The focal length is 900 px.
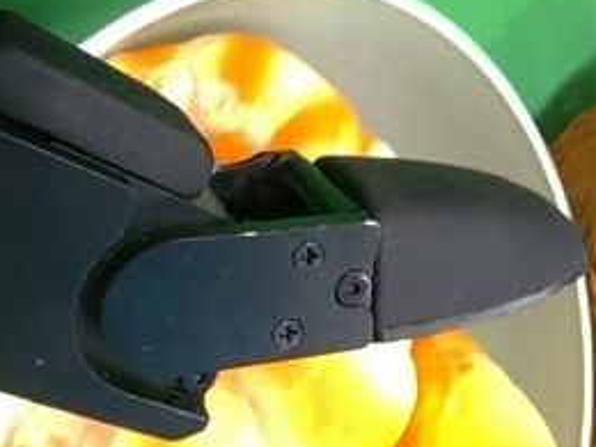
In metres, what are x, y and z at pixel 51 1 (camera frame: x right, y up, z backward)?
(-0.068, 0.061, -0.247)

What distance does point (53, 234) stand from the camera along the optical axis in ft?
0.264

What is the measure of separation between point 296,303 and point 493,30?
313 mm

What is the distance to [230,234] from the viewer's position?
0.284 feet

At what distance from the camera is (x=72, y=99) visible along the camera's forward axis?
3.19 inches

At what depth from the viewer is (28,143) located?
0.255ft

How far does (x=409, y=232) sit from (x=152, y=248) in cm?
2.7

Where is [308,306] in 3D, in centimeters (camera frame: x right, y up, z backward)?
(0.1, -0.8, -9.2)

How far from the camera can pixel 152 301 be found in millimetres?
86

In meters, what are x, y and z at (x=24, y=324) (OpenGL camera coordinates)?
(-0.024, -0.008, -0.082)

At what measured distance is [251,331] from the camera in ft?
0.298

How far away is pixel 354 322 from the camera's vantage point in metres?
0.094

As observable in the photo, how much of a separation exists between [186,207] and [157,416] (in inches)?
0.80

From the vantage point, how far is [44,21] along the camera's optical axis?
0.804 ft

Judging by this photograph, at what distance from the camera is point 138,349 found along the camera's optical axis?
8.7 centimetres
